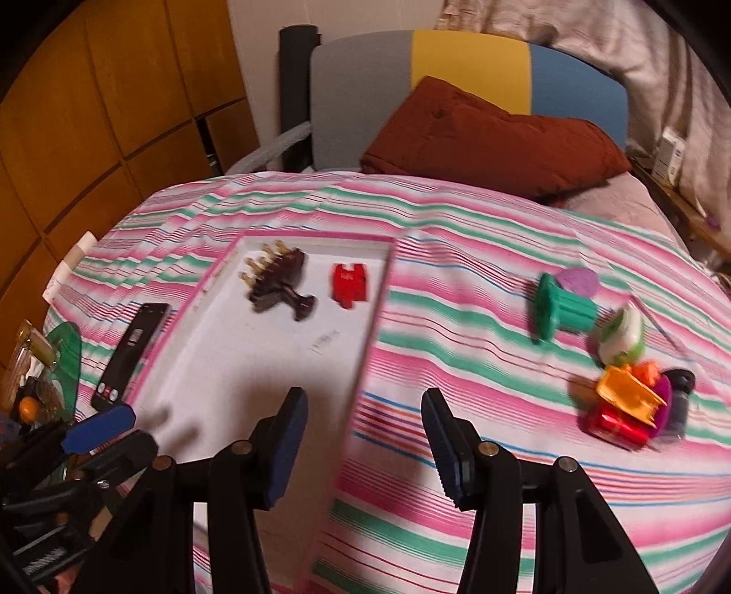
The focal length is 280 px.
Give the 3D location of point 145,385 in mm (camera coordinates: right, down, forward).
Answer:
(-189, 57, 185)

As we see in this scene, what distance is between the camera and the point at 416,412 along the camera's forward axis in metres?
0.177

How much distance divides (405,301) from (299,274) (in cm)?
9.5

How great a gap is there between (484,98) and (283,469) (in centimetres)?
94.4

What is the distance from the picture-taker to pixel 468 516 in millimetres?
134

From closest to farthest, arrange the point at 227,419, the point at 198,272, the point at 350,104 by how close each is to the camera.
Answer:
the point at 227,419
the point at 198,272
the point at 350,104

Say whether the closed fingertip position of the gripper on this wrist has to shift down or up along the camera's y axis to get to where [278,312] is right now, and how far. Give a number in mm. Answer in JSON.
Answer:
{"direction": "up", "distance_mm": 43}

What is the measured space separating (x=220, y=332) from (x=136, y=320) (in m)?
0.156

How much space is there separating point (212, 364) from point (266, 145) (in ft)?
2.528

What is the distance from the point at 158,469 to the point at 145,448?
5.6cm

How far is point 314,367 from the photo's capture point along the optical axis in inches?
8.30

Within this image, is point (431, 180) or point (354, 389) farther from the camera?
point (431, 180)

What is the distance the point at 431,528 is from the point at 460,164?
503 mm

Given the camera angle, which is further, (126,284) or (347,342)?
(126,284)

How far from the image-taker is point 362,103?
720mm

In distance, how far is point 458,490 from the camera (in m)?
0.065

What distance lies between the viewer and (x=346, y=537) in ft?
0.434

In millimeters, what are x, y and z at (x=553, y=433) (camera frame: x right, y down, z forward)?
(140, 84, 160)

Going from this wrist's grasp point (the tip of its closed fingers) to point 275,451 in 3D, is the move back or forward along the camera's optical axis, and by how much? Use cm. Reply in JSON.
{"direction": "back", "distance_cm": 5.5}

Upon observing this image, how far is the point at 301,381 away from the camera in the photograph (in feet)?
0.671

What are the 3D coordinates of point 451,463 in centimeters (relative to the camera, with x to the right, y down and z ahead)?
(2.6, 4.3, 7.3)

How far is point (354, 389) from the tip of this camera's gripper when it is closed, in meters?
0.070

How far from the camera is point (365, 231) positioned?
1.029ft

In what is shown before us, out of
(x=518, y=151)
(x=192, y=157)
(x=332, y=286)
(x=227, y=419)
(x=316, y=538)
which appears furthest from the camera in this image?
(x=192, y=157)

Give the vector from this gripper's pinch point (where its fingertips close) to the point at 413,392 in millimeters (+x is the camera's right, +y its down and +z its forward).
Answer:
(33, 14, 58)

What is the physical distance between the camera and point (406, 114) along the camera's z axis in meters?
0.428

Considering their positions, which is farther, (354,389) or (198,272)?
(198,272)
